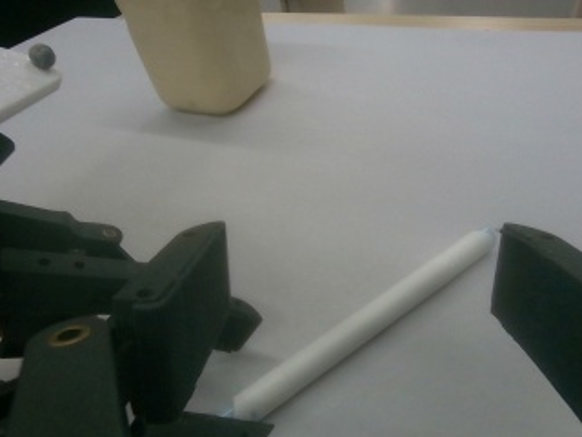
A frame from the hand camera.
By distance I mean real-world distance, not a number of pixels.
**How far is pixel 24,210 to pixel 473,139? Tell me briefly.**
Roughly 246 mm.

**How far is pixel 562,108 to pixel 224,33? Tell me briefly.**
Roughly 248 mm.

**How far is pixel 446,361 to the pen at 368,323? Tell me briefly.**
Roughly 35 mm.

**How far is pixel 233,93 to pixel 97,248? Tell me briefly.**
Roughly 214 mm.

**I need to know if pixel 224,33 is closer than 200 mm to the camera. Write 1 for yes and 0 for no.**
0

